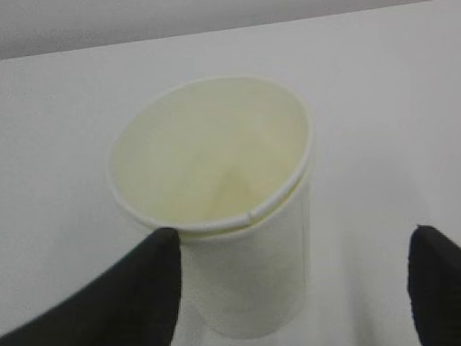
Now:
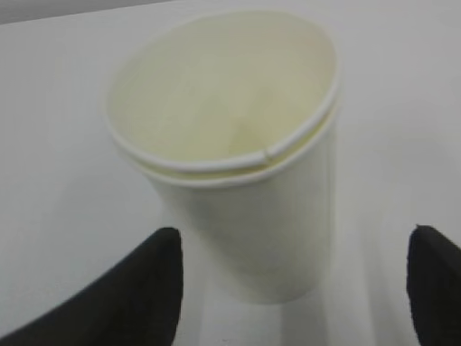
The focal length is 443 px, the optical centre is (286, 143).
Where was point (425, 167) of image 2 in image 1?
[390, 196]
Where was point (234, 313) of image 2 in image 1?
[223, 332]
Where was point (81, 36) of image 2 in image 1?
[75, 75]
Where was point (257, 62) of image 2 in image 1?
[241, 112]
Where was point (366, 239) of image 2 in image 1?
[339, 262]
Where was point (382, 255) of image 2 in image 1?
[353, 275]
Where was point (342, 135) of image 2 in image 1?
[317, 167]
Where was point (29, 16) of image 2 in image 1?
[22, 54]
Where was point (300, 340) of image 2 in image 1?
out of view
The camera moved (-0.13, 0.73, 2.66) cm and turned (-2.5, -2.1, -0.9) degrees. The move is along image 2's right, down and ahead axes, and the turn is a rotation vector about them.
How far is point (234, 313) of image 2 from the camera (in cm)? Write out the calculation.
Match in image 1: (223, 332)
Lens distortion: small
With the camera's turn undone = (223, 332) rotated by (2.5, 2.1, 0.9) degrees = (238, 308)
Disparity in y = 308 - 313 = -5 px, too small to triangulate
Depth ≈ 16.9 cm
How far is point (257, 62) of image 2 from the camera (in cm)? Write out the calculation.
Match in image 1: (241, 112)
Lens distortion: small
With the camera's turn undone = (241, 112) rotated by (2.5, 2.1, 0.9) degrees = (258, 92)
Disparity in y = 92 - 62 = 30 px
Pixels from centre = 92 - 143 = -51 px
Depth = (focal length * move down - pixels from centre * move ahead) / disparity = (443 * 0.73 - (-51) * 2.66) / 30 = (323.39 - (-135.66)) / 30 = 459.05 / 30 = 15.3 cm
